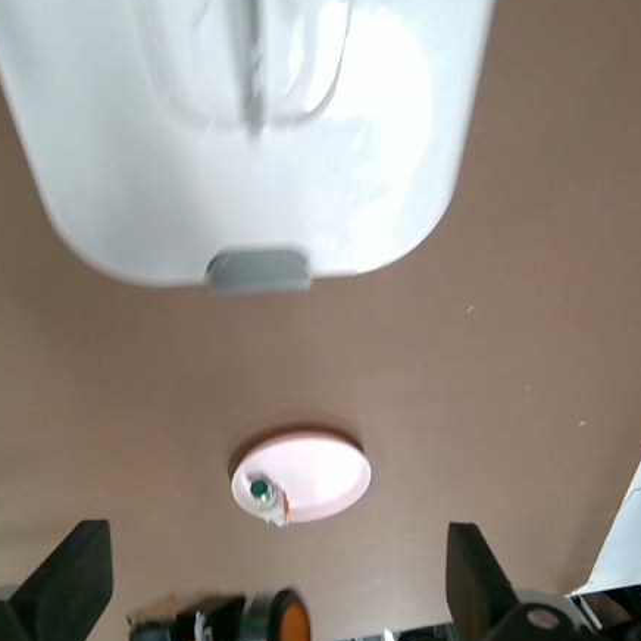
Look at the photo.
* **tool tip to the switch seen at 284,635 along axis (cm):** 12.9
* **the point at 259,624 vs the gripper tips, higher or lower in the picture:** lower
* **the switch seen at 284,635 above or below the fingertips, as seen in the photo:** below
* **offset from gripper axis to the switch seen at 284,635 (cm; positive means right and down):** (-0.6, 10.8)
